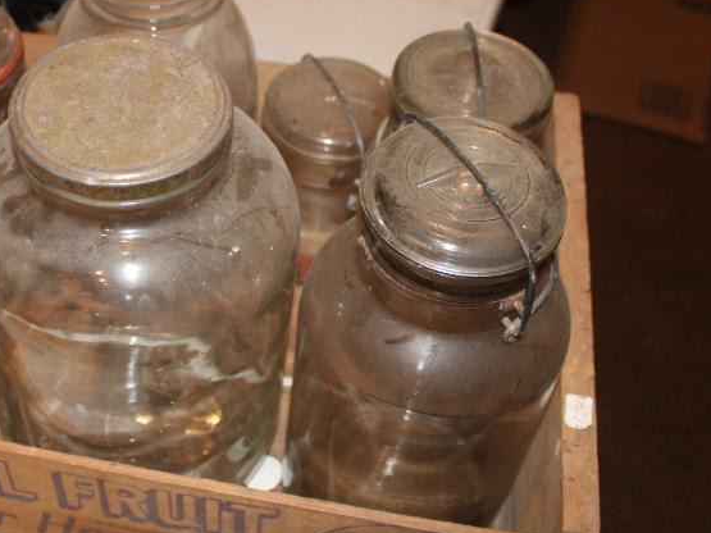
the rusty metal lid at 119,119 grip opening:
100 millimeters
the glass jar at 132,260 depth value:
662 millimeters
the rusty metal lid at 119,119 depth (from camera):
633 millimeters
